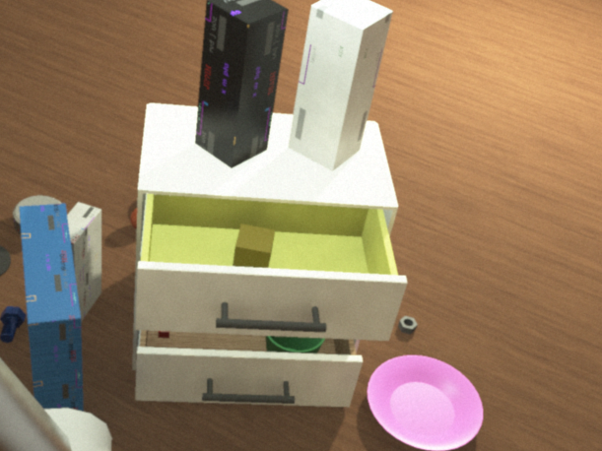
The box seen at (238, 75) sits 1.02 metres from the camera.
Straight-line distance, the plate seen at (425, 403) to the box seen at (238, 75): 0.59 metres.
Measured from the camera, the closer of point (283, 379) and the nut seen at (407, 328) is point (283, 379).
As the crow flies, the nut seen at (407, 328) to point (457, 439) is 0.22 metres.
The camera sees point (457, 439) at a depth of 1.24 metres.
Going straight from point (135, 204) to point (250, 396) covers 0.51 metres.
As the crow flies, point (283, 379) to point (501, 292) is 0.49 metres.
